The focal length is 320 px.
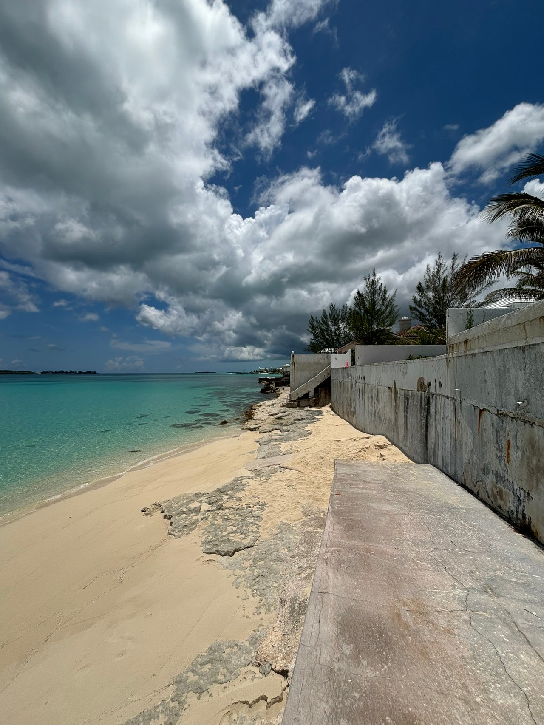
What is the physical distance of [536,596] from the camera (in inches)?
82.3

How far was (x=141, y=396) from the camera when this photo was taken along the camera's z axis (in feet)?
143

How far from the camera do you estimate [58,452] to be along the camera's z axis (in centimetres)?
1337

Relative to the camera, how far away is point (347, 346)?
35.1 meters

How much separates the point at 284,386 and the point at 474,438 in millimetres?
39759

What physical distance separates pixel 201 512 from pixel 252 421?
12218mm

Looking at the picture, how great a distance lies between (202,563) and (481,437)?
152 inches

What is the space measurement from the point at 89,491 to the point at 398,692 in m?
9.17

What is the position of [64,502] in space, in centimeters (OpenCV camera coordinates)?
(-515, 348, 786)

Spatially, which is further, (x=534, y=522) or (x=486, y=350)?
(x=486, y=350)

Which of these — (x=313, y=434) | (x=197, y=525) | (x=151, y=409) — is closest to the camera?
(x=197, y=525)

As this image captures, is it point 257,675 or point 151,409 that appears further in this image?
point 151,409

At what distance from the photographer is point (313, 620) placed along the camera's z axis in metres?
1.92

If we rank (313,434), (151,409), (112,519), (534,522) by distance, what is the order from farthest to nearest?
(151,409) → (313,434) → (112,519) → (534,522)

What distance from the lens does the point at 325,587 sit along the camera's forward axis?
2195 mm

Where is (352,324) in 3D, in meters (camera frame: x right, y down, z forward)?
(7.31, -3.39, 28.61)

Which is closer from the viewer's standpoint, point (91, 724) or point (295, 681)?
point (295, 681)

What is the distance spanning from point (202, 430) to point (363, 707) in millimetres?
16887

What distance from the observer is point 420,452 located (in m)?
5.96

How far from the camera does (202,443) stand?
13828 millimetres

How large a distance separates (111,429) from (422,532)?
765 inches

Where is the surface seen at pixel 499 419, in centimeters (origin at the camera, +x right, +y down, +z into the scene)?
(252, 63, 351)

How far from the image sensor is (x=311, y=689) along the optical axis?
1506 millimetres
